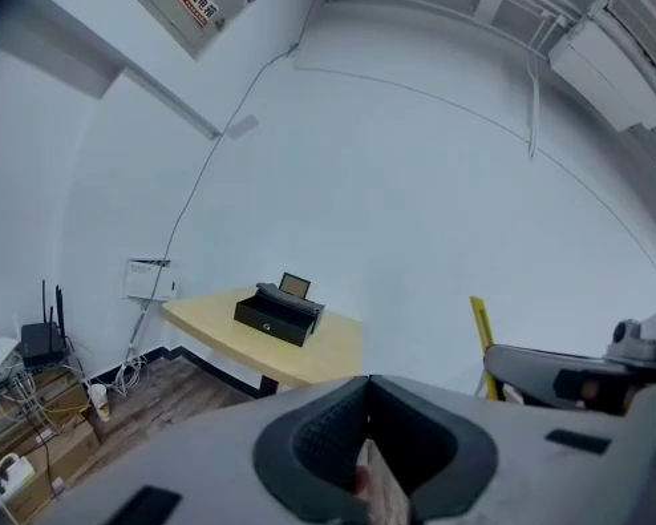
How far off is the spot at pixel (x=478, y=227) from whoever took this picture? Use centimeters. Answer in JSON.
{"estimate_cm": 87.7}
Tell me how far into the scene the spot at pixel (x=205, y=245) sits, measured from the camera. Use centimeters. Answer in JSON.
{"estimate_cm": 116.1}
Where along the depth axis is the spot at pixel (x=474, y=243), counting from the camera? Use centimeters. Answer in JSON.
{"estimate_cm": 88.1}
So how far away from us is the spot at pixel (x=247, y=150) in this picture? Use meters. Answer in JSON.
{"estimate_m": 1.121}
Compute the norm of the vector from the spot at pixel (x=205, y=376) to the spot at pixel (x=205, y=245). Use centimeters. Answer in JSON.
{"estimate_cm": 83.9}
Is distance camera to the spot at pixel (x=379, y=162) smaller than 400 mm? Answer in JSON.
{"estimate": false}
